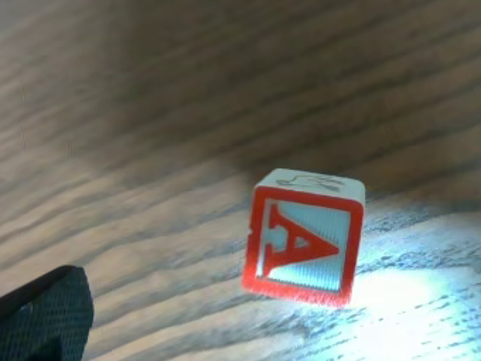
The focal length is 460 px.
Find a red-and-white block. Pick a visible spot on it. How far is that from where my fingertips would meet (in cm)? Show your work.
Where the fingertips would meet: at (291, 292), depth ≈ 9.5 cm
Red-and-white block: at (307, 204), depth ≈ 11.9 cm
Ahead = object depth − fingertip depth = 11.9 − 9.5 = 2.4 cm
Right of the fingertips ≈ 0.4 cm
Down from the fingertips ≈ -1.4 cm
Total distance = √(ahead² + right² + down²) = √(2.4² + 0.4² + (-1.4)²) = 2.8 cm
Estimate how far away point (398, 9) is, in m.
0.14
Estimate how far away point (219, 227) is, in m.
0.15
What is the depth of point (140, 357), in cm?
16.2
